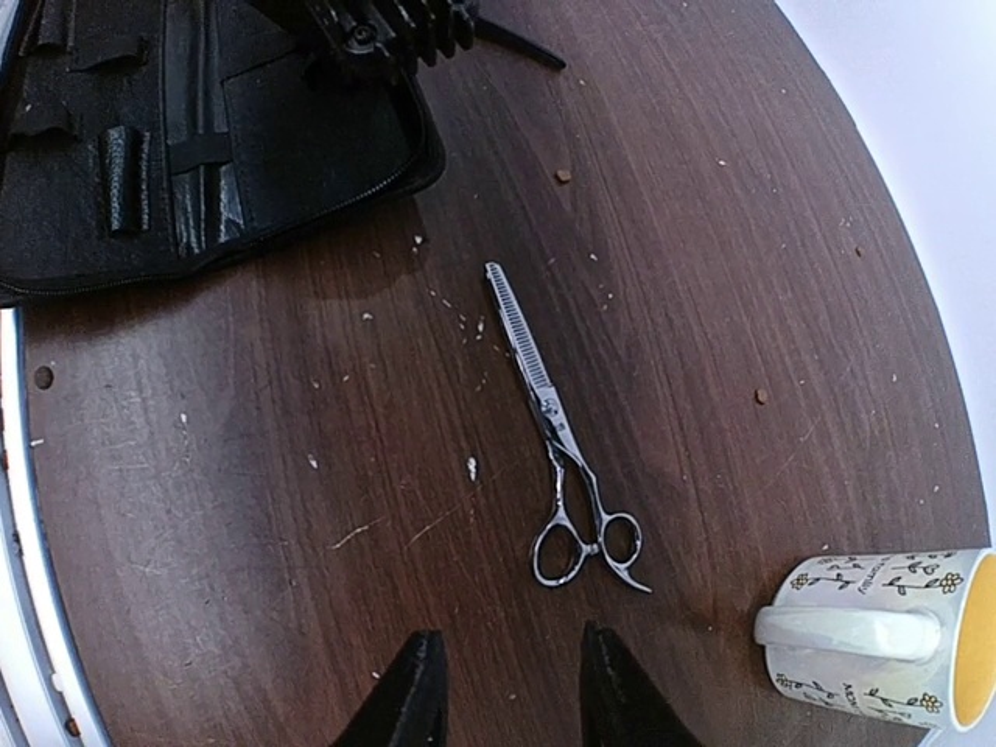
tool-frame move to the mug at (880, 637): 14.1 centimetres right, then 6.6 centimetres down, then 3.3 centimetres forward
